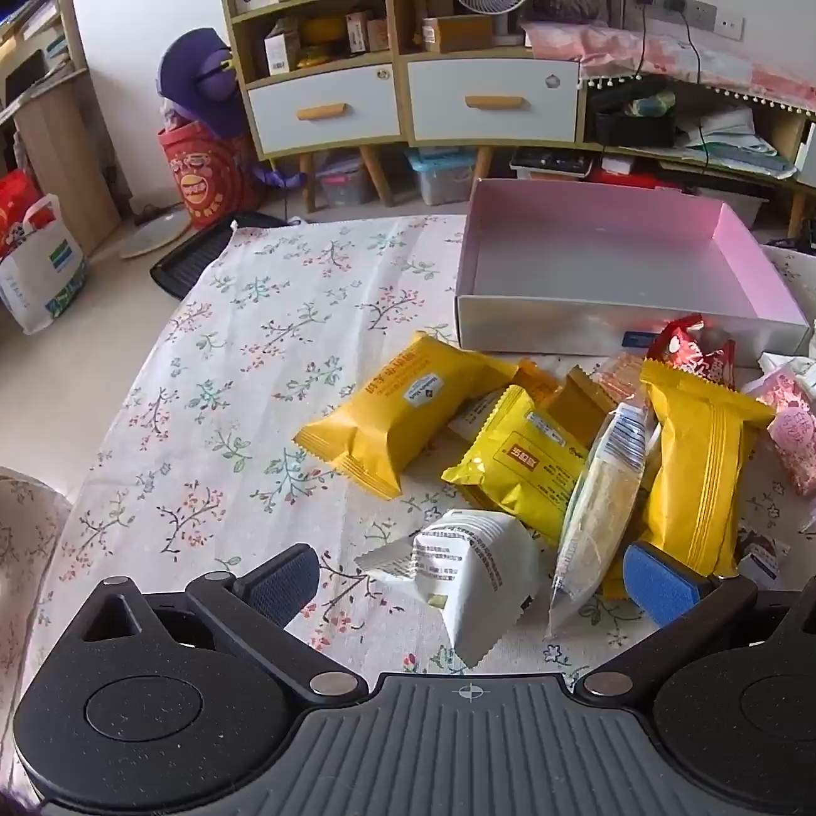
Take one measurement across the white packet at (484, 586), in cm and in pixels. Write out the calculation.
Physical size ≈ 5.6 cm
Endpoints: (422, 530), (519, 617)
Apparent size = √((519 - 422)² + (617 - 530)²) = 130 px
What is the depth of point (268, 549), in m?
0.238
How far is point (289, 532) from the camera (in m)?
0.245
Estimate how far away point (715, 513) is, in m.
0.183
